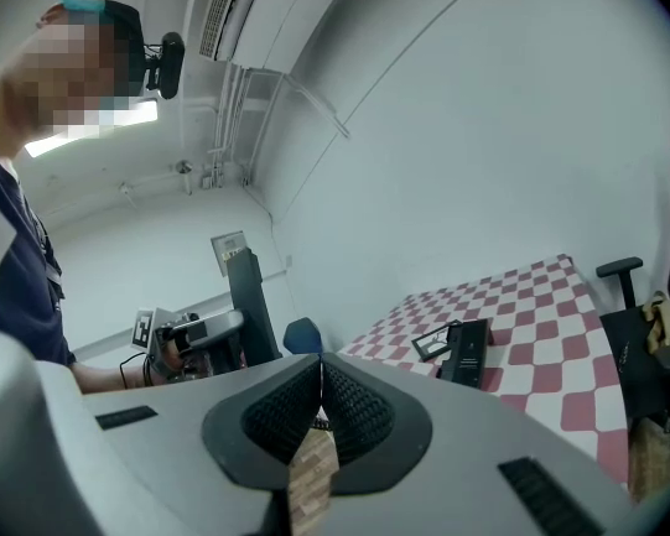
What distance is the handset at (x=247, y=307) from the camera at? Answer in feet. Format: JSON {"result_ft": 0.7}
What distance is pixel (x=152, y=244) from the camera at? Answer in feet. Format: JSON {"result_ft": 5.7}
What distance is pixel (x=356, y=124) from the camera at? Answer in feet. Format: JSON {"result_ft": 3.8}
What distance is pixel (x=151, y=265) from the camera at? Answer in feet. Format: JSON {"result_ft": 5.6}
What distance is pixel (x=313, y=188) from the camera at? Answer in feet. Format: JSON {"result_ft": 5.7}
